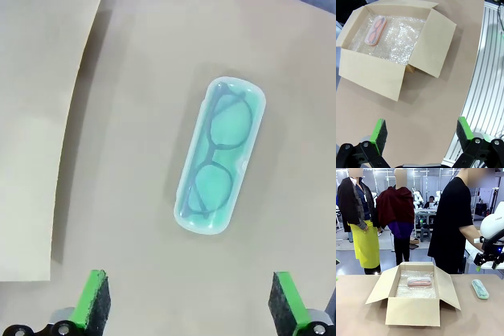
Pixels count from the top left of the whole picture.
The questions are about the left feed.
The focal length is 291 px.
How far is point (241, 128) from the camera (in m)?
0.287
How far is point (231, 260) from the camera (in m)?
0.342
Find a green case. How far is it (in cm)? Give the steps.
Pixel: (219, 155)
Edge pixels: (195, 232), (241, 78)
Size in pixels = √((241 − 195)² + (232 − 78)²) = 161 px
Physical size ≈ 17.0 cm
Depth = focal length × physical size ÷ size in pixels = 291 × 17.0 ÷ 161 = 30.7 cm
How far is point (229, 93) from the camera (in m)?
0.277
